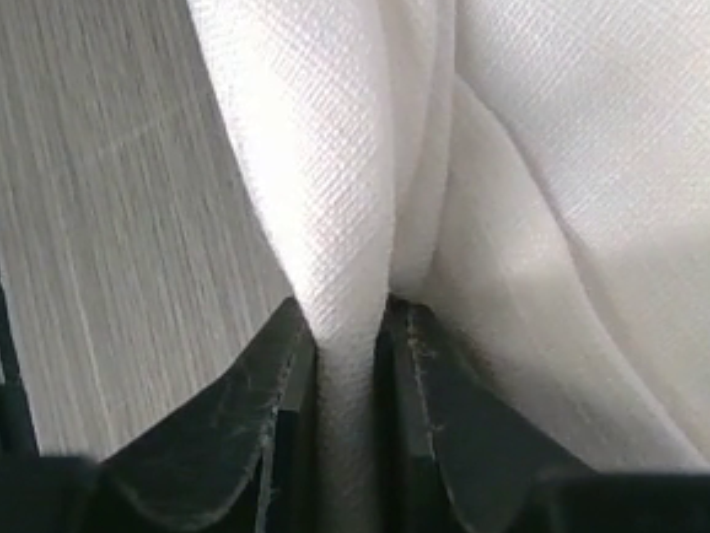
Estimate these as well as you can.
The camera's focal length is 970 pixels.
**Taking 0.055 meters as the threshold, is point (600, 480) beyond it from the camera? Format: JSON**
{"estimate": false}

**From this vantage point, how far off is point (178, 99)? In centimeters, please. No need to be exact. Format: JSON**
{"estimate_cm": 18}

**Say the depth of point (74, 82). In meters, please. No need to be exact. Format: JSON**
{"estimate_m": 0.20}

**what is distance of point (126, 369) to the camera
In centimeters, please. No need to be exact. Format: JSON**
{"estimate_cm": 20}

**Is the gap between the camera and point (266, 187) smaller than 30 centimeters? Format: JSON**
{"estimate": true}

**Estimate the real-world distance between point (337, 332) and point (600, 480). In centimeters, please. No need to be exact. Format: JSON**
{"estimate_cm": 9}

